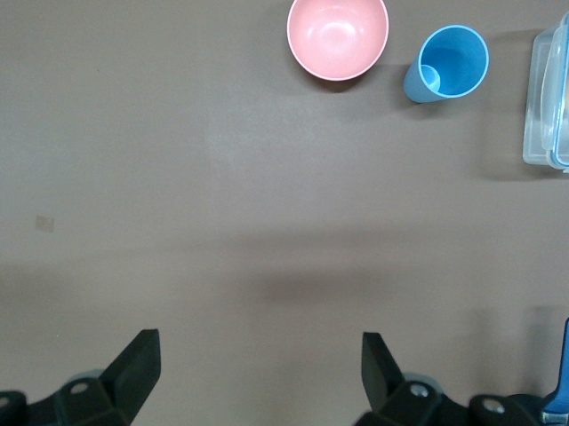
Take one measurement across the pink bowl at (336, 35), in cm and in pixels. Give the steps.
Physical size ~ 13.0 cm
Edge pixels: (288, 40), (386, 40)
Size in the image = 386 - 288 = 98 px
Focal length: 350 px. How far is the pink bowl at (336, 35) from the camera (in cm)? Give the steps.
Depth = focal length * physical size / size in the image = 350 * 13.0 / 98 = 46.4 cm
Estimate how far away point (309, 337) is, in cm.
56.5
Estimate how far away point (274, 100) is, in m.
0.52
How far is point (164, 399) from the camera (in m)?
0.59
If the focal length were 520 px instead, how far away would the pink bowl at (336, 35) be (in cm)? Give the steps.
Depth = focal length * physical size / size in the image = 520 * 13.0 / 98 = 69.0 cm
